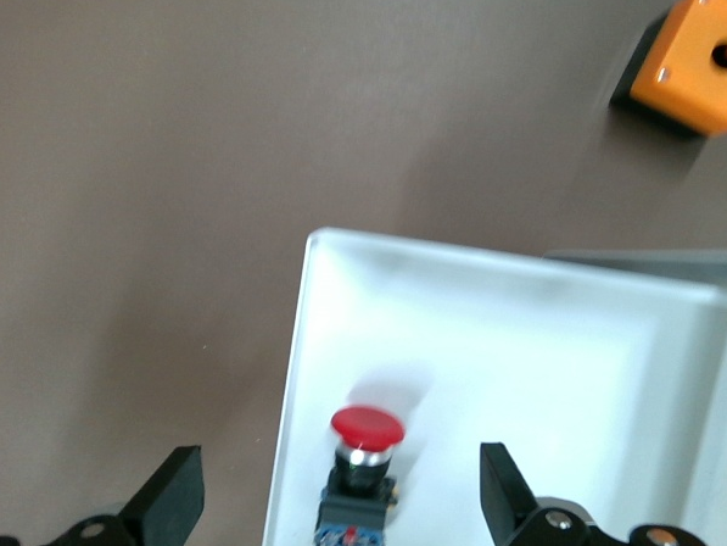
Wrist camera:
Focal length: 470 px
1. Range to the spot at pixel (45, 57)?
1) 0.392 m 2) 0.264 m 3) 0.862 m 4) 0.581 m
1
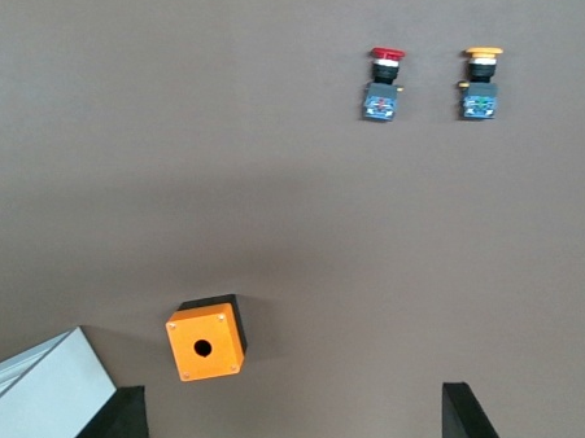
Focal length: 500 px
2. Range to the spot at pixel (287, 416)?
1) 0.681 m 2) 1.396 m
1
